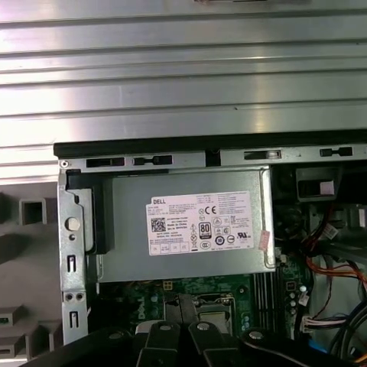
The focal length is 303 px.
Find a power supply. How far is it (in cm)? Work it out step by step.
Pixel: (183, 226)
Edges: (111, 228), (272, 218)
Apparent size = √((272 - 111)² + (228 - 218)²) = 161 px
True size ≈ 11.8 cm
Distance from the camera = focal length × true size / apparent size = 303 × 11.8 / 161 = 22.2 cm
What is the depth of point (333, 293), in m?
0.353
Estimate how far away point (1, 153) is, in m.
0.378
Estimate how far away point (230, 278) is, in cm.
36.0
